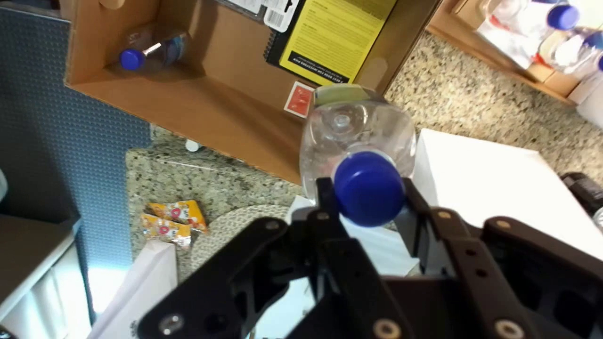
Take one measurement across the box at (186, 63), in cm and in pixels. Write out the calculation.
Real span ≈ 38.8 cm
Opposite edges: (75, 15), (284, 105)
Span in pixels = sqrt((284 - 75)^2 + (105 - 15)^2) = 228 px
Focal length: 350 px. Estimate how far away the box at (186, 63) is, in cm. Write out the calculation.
Distance from the camera = focal length * real span / span in pixels = 350 * 38.8 / 228 = 59.6 cm
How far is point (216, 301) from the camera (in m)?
0.086
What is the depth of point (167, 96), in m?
0.558
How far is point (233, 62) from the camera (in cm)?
69.0
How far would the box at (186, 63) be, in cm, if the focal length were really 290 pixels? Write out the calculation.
Distance from the camera = focal length * real span / span in pixels = 290 * 38.8 / 228 = 49.4 cm
